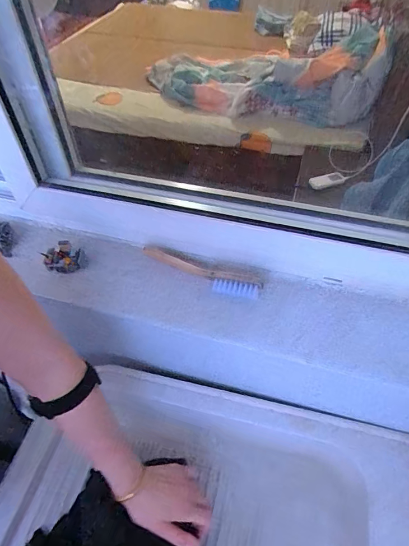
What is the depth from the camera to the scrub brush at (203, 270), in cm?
57.9
